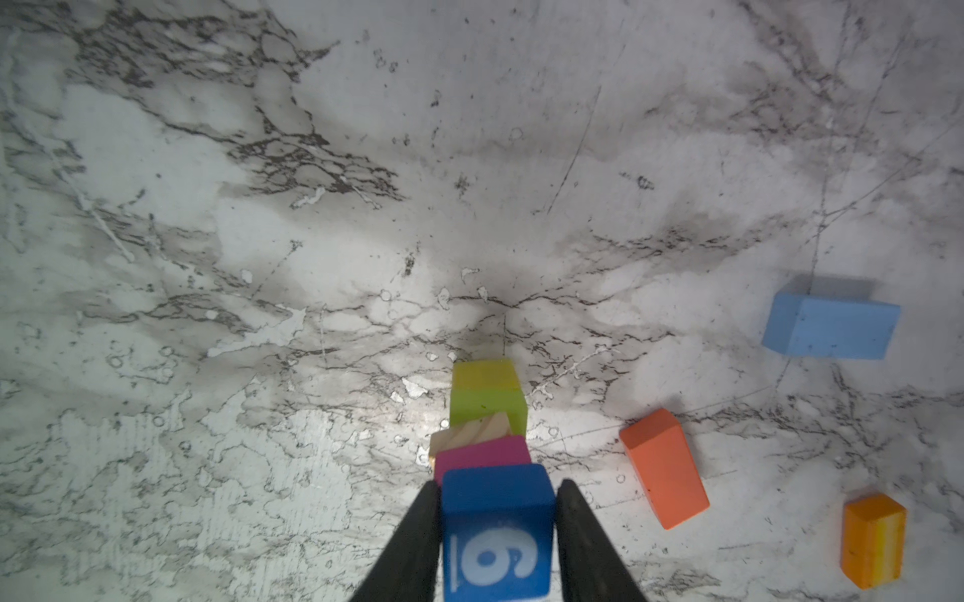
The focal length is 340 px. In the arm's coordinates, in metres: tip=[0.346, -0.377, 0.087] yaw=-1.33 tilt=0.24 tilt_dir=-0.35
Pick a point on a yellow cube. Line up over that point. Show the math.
Yellow cube: pixel (875, 517)
Spot straight below the gripper: (493, 504)
Offset right in the image ≈ 0.253 m
Offset up in the image ≈ -0.103 m
Image right, in the arm's axes = (cos(yaw), sin(yaw)) = (cos(-1.33), sin(-1.33)) = (0.238, -0.971)
Image up, in the arm's axes = (-sin(yaw), cos(yaw)) = (0.971, 0.238)
Move = offset right × image right + offset up × image up = 0.253 × (0.238, -0.971) + (-0.103) × (0.971, 0.238) = (-0.040, -0.270) m
Target = tip + move = (0.346, -0.377) + (-0.040, -0.270) = (0.306, -0.647) m
Distance to move = √((-0.040)² + (-0.270)²) = 0.273 m
Lined up before moving (within 0.02 m)? 0.273 ≥ 0.02, so no
